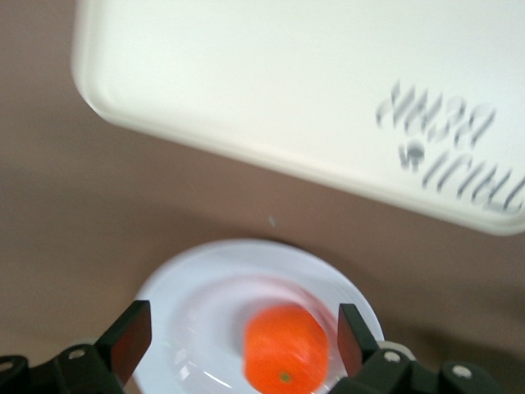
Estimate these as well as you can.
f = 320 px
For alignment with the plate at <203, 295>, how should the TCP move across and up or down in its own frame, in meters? You'd move 0.04 m to the left and 0.03 m down.
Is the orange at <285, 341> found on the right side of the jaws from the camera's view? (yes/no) yes
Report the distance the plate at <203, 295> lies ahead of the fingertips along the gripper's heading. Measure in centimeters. 11 cm more.
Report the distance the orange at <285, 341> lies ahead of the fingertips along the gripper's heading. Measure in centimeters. About 8 cm, forward only.
